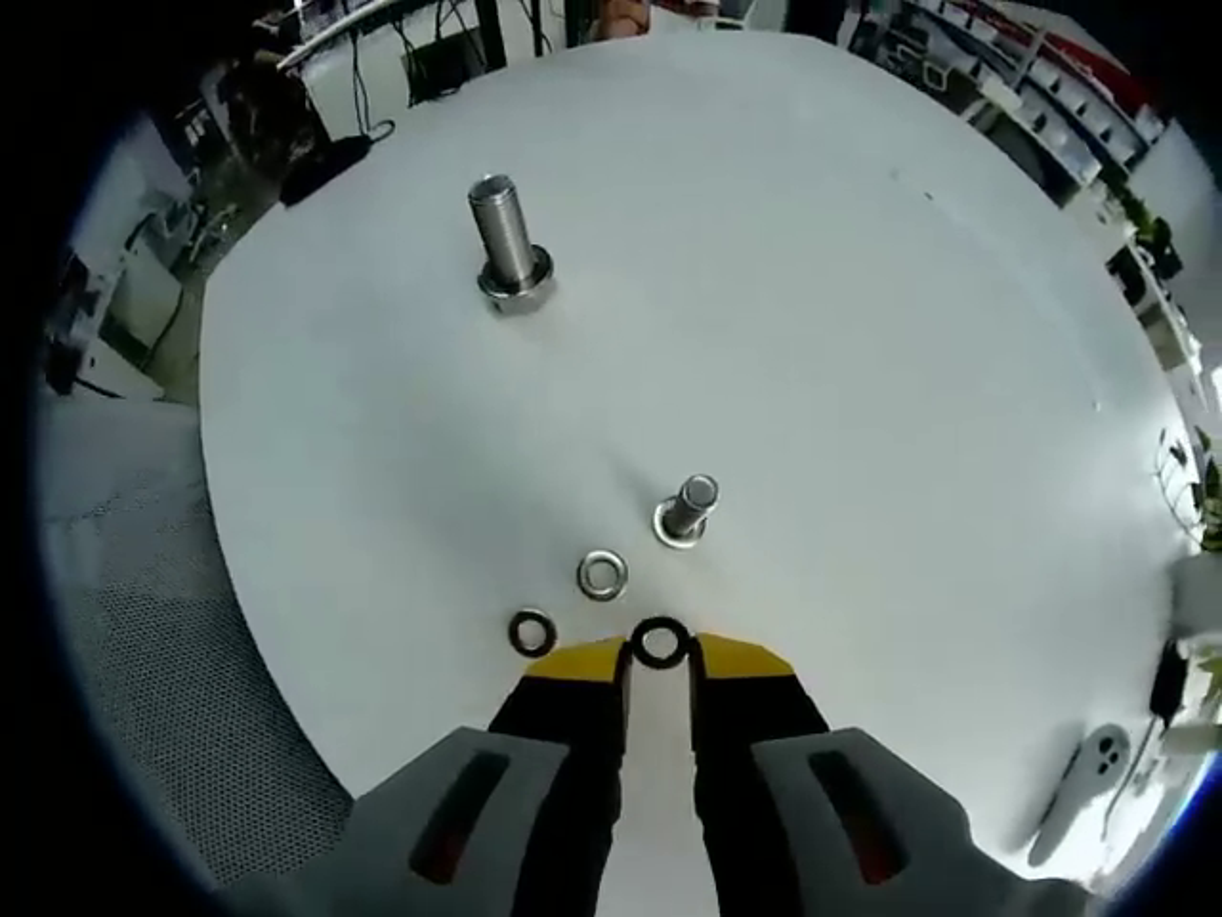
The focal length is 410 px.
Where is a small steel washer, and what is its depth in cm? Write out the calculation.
Location: (600, 558)
Edge pixels: (577, 575), (627, 575)
Apparent span = 627 - 577 = 50 px
True span: about 1.9 cm
Distance = focal length * true span / apparent span = 410 * 1.9 / 50 = 15.6 cm
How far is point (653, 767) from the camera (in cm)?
12.7
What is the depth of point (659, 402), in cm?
16.9
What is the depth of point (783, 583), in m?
0.149
